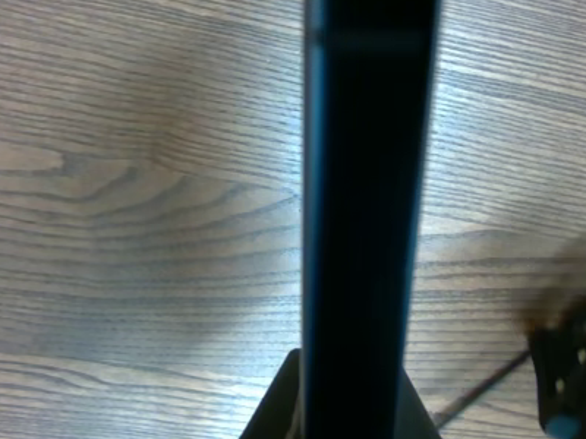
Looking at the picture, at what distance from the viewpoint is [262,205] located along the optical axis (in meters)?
0.286

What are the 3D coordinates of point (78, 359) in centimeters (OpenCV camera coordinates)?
(-12.8, 8.4, 29.6)

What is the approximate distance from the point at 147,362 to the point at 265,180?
13.3cm

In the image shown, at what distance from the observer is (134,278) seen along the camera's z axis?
289 millimetres

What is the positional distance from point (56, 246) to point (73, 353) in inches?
2.61

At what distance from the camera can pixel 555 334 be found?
0.295 meters

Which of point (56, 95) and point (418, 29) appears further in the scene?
point (56, 95)

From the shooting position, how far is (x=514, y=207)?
297mm

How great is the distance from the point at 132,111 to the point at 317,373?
0.247 m

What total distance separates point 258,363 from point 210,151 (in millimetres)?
136

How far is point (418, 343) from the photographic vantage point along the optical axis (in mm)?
310

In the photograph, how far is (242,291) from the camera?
29.5 cm

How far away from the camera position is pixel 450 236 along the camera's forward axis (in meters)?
0.298

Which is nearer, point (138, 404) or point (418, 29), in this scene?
point (418, 29)

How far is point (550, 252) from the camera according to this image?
1.000 feet

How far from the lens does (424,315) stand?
30.7 centimetres

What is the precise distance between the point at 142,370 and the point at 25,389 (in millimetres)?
69

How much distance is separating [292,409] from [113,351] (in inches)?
9.98

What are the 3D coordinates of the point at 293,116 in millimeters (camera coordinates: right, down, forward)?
(1, -60, 277)

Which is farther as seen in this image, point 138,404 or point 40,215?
point 138,404

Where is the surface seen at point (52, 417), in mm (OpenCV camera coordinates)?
(-146, 121, 302)

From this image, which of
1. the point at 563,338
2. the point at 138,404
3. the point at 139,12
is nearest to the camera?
the point at 139,12

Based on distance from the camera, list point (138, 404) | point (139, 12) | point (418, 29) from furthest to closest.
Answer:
point (138, 404), point (139, 12), point (418, 29)
